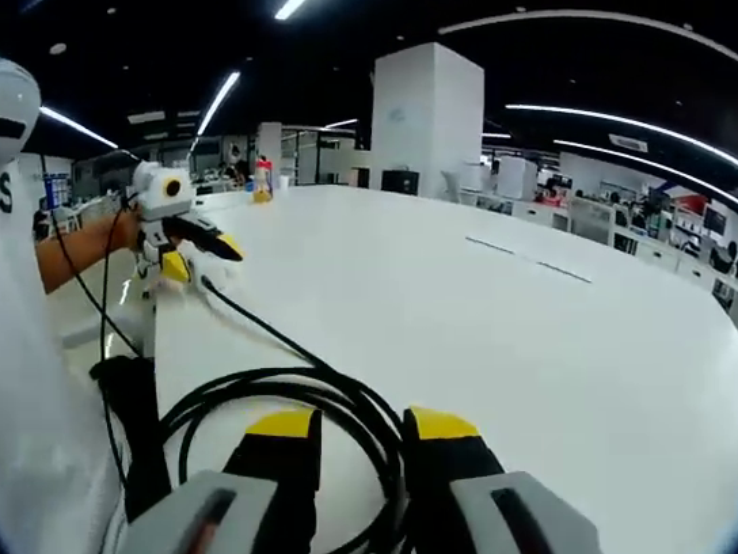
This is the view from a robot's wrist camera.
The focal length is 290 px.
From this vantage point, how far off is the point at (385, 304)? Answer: Approximately 0.290 metres
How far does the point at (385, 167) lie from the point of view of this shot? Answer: Approximately 3.532 metres
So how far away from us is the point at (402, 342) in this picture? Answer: Approximately 0.228 metres
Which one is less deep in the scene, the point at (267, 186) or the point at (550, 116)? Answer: The point at (267, 186)
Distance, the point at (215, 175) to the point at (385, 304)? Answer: Approximately 6.826 metres
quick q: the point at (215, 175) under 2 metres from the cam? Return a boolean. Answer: False
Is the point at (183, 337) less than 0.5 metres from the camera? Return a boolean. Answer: True
